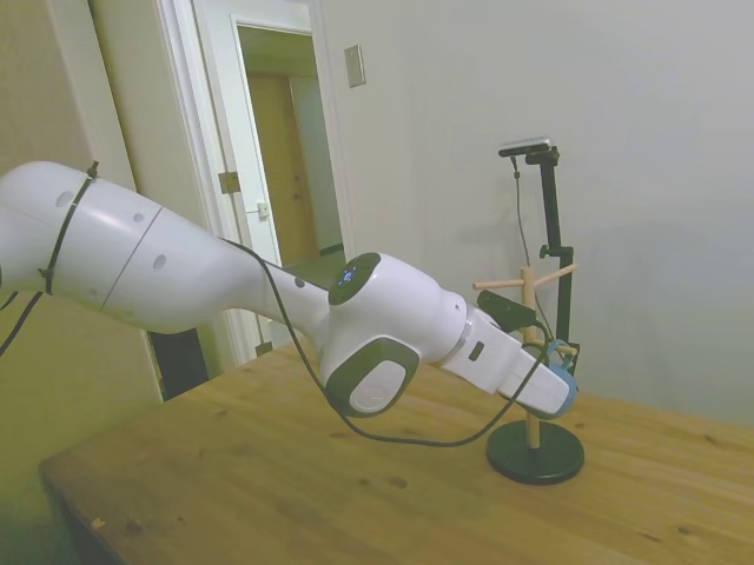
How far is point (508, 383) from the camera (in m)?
0.47
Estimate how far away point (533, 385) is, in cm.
47.1
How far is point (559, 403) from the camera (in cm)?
48.3
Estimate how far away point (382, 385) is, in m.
0.46
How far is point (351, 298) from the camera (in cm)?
45.2
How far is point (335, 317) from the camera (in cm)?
47.3
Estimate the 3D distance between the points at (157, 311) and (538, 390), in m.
0.37
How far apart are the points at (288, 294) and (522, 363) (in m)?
0.27
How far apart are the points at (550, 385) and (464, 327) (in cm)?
10.5
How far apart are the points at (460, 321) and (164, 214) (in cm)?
30.4
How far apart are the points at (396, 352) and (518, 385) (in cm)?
13.1
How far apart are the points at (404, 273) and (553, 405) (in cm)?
20.8
